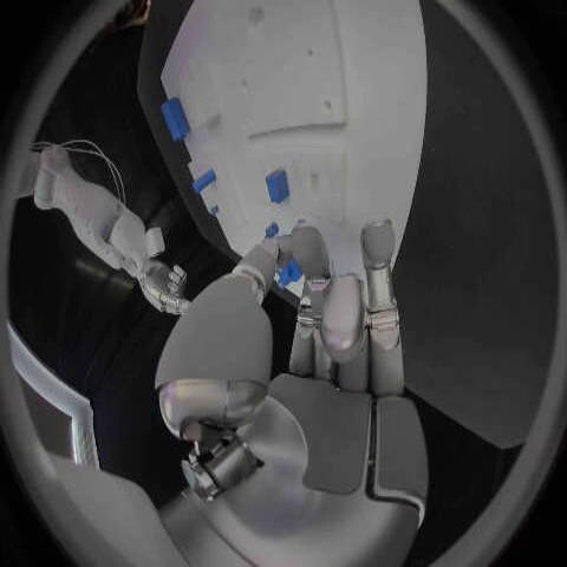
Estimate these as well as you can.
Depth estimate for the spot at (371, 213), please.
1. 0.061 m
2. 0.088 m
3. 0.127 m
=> 3.
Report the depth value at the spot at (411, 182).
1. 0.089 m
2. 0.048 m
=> 1.
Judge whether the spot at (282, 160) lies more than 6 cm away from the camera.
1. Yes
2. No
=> 1.
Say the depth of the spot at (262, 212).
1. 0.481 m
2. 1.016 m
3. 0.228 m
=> 3.
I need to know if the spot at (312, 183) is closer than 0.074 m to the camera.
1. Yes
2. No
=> 2.
